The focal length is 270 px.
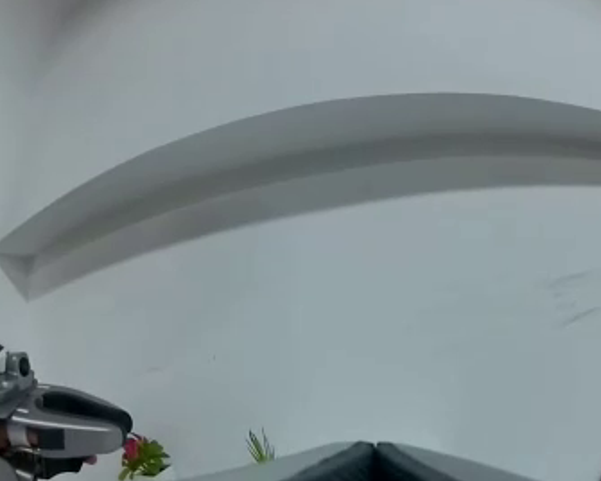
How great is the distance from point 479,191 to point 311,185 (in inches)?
16.52

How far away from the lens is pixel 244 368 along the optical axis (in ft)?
1.870

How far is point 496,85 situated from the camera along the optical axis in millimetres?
499

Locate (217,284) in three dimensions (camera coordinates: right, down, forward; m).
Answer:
(-0.195, 0.097, 0.645)

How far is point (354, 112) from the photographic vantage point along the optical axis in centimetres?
57.4

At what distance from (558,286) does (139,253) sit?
1.097 metres

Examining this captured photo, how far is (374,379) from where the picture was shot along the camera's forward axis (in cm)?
50.4

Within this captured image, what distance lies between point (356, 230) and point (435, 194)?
0.215 metres

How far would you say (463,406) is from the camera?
43.9 cm

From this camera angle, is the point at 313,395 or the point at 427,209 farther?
the point at 427,209

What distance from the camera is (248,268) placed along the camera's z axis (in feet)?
2.102

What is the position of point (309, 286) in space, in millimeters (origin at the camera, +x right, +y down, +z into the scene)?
(18, 99, 598)

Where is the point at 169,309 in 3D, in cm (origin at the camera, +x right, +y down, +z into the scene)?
(-32.7, 15.5, 65.4)

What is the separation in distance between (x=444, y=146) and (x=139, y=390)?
1.002 meters

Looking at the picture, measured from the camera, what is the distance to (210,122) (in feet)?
1.910

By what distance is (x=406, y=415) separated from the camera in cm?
46.3

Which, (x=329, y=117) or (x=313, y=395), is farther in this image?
(x=329, y=117)

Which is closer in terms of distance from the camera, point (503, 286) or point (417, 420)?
point (417, 420)

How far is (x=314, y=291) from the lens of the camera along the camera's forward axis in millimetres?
591

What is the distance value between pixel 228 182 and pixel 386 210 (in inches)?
15.76

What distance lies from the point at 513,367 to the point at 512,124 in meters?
0.627
